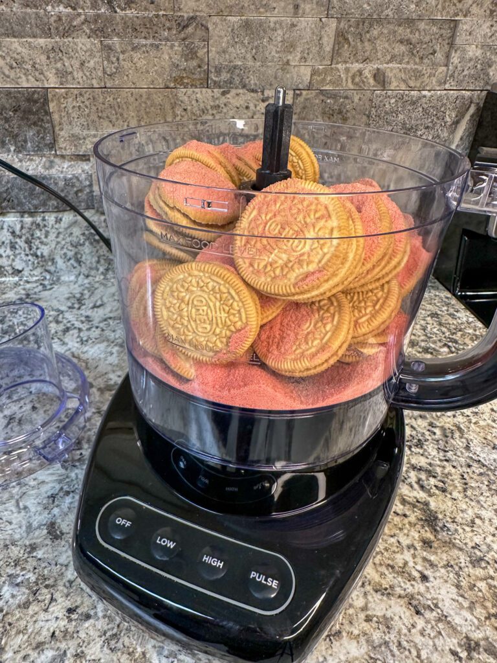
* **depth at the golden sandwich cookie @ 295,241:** 256 millimetres.
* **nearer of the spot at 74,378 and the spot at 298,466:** The spot at 298,466.
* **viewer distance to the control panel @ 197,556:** 280 millimetres.
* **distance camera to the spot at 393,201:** 265 millimetres.
